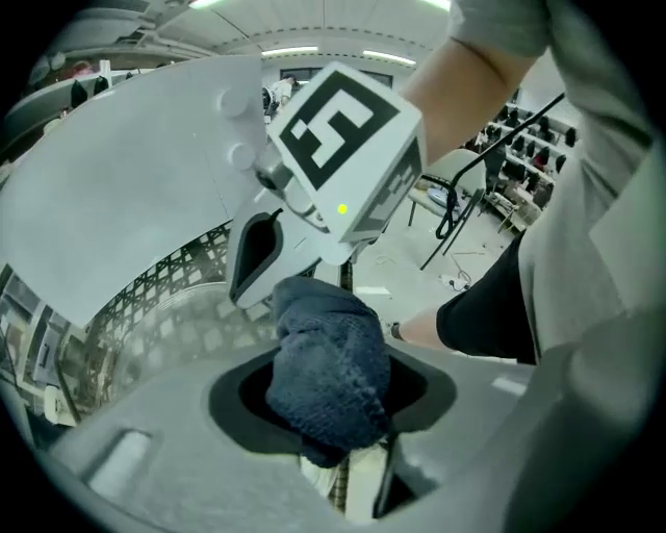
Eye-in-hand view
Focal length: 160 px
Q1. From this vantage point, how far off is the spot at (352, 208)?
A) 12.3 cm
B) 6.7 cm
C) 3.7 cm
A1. B)

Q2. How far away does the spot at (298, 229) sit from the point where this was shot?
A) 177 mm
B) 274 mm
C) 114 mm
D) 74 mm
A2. C)

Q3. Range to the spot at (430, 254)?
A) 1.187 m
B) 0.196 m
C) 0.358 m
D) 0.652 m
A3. A)

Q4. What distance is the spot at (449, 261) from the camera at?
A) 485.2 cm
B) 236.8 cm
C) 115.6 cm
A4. C)

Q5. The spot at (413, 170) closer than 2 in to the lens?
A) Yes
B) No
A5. B)

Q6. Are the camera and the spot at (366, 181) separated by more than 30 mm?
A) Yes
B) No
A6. A)

